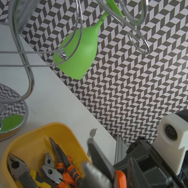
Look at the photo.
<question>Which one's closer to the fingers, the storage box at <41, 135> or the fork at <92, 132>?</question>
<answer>the storage box</answer>
